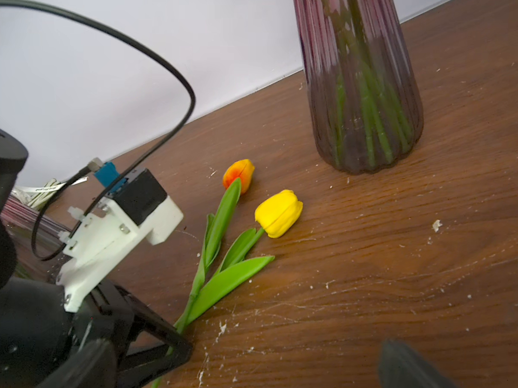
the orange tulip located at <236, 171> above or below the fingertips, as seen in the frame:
above
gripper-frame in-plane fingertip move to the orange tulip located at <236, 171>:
right 0.4 cm; down 4.9 cm
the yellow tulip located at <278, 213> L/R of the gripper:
right
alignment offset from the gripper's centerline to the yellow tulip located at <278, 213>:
right 4.1 cm; down 4.7 cm
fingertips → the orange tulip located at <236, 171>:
27.5 cm
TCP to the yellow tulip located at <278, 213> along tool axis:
17.2 cm
